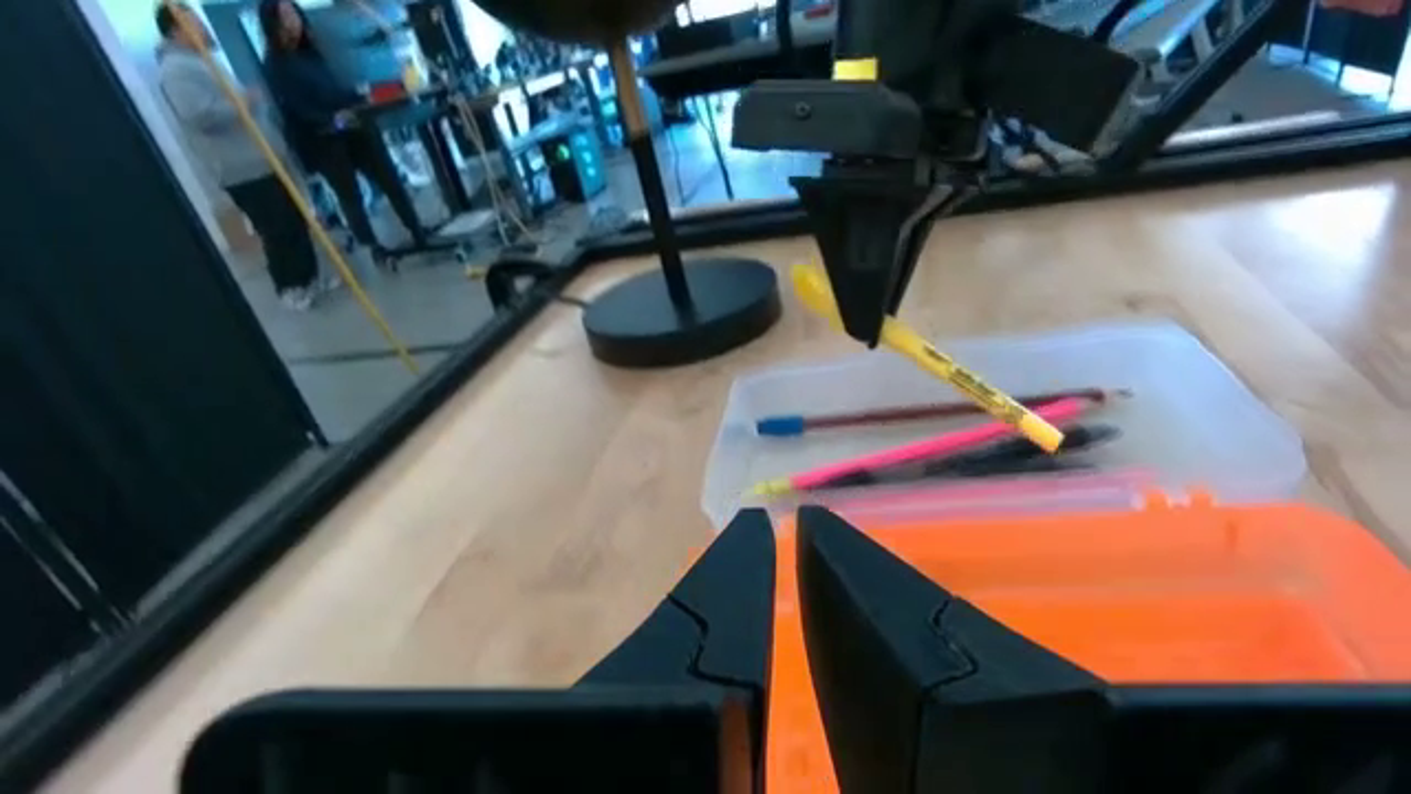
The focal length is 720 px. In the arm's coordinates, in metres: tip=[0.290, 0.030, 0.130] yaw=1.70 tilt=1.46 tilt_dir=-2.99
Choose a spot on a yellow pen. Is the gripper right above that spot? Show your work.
Yellow pen: pixel (949, 376)
Spot straight below the gripper: below the image
Gap right in the image ≈ 0.080 m
Gap up in the image ≈ 0.193 m
Image right, in the arm's axes = (cos(yaw), sin(yaw)) = (cos(1.70), sin(1.70)) = (-0.129, 0.992)
Image up, in the arm's axes = (-sin(yaw), cos(yaw)) = (-0.992, -0.129)
Move = gap right × image right + gap up × image up = 0.080 × (-0.129, 0.992) + 0.193 × (-0.992, -0.129) = (-0.202, 0.054) m
Goal = tip + move = (0.290, 0.030) + (-0.202, 0.054) = (0.088, 0.084) m
Distance to move = √((-0.202)² + 0.054²) = 0.209 m
Lined up (within 0.02 m)? 0.209 ≥ 0.02, so no
